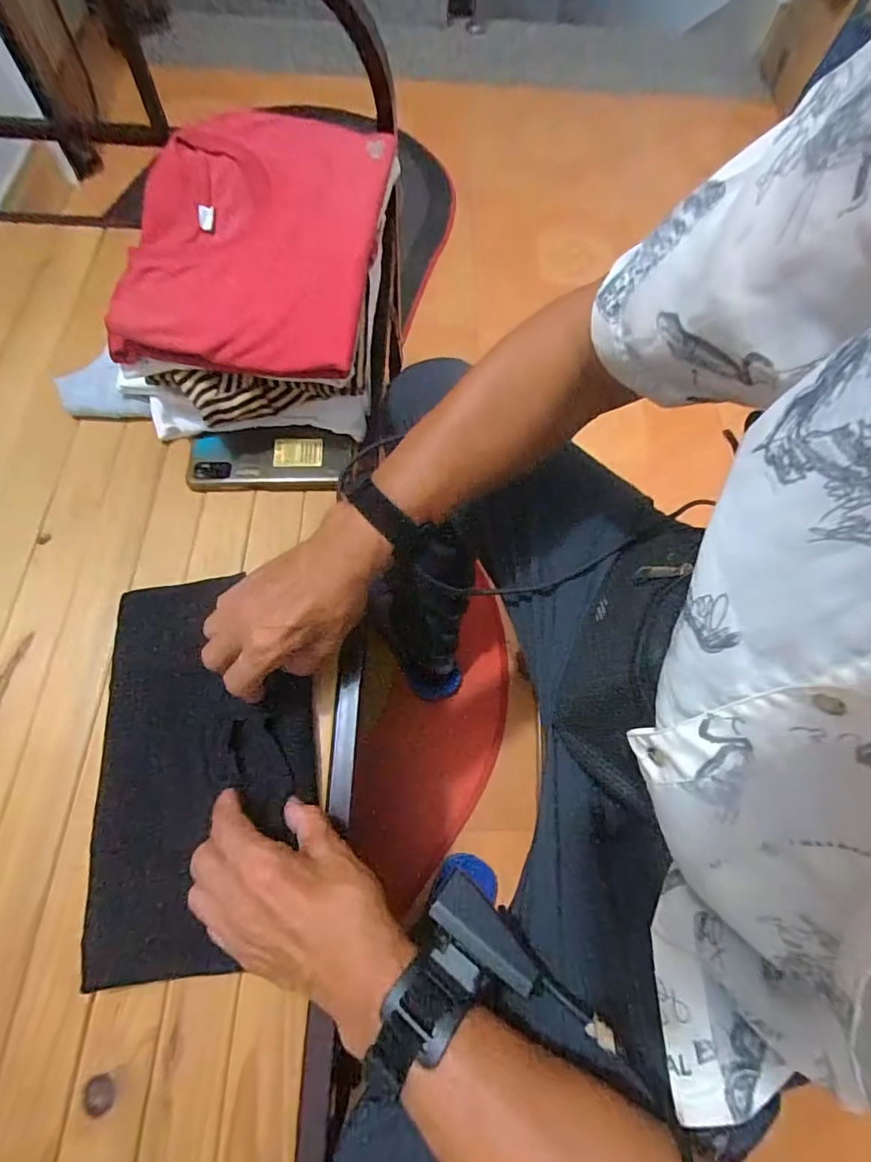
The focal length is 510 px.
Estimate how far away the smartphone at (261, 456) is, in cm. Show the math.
Opposite edges: (189, 460), (352, 458)
Actual size parallel to the image plane ≈ 16.6 cm
Size in the image = √((352 − 189)² + (460 − 458)²) = 163 px
Depth = focal length × actual size / size in the image = 510 × 16.6 / 163 = 51.9 cm
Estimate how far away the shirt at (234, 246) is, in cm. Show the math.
Opposite edges: (112, 357), (394, 138)
Actual size parallel to the image plane ≈ 33.8 cm
Size in the image = √((394 − 112)² + (357 − 138)²) = 357 px
Depth = focal length × actual size / size in the image = 510 × 33.8 / 357 = 48.3 cm
